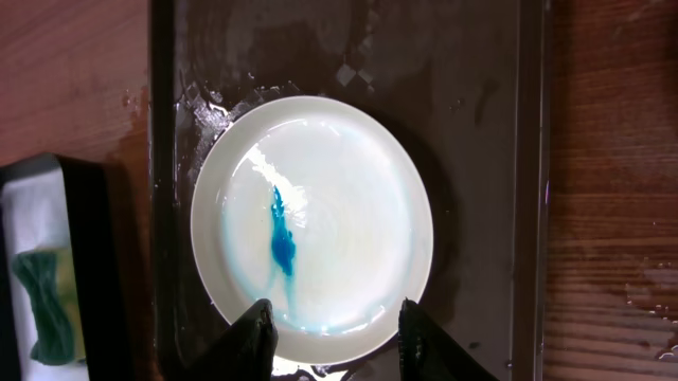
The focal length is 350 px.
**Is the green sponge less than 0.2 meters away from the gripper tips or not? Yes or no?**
No

